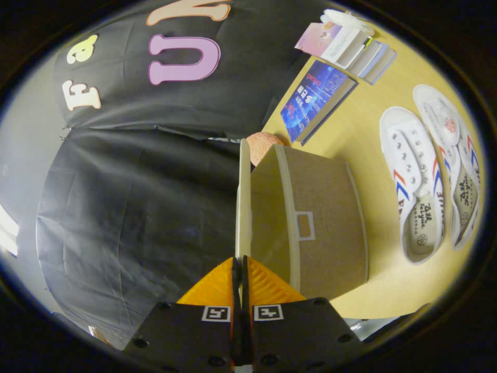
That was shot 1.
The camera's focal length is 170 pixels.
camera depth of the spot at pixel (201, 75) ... 601 mm.
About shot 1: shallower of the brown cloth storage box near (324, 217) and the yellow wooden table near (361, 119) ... The brown cloth storage box.
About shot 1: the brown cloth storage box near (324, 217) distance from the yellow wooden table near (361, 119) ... 248 mm.
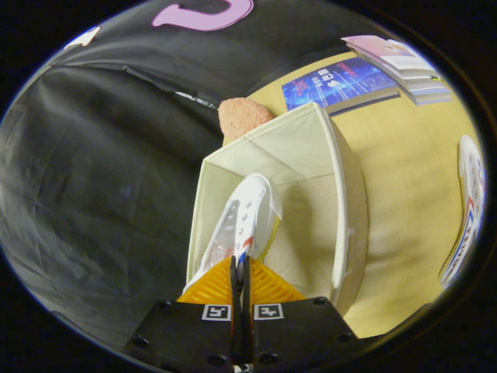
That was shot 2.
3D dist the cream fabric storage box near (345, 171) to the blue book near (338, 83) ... 313 mm.
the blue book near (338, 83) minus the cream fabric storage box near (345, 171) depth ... 153 mm.
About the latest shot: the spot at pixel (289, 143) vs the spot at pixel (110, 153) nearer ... The spot at pixel (289, 143).
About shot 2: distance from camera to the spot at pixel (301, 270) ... 238 mm.
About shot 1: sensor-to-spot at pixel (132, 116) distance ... 729 mm.
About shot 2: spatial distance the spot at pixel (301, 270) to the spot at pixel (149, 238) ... 494 mm.
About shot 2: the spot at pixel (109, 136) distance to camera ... 420 mm.
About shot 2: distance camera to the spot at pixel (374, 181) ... 210 mm.
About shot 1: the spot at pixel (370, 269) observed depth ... 197 mm.
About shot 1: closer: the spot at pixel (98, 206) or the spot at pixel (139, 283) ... The spot at pixel (139, 283).
